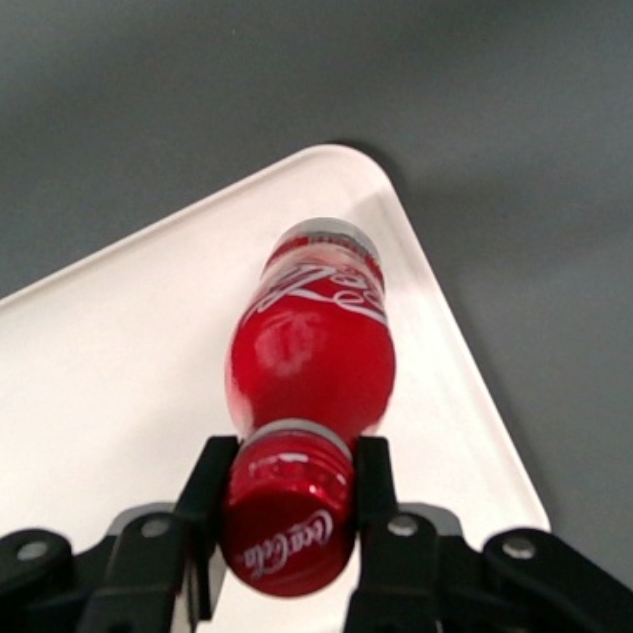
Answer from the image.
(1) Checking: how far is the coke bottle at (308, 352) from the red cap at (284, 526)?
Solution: Approx. 5 centimetres
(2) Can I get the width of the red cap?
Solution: Approx. 2 centimetres
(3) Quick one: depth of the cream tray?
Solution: Approx. 38 centimetres
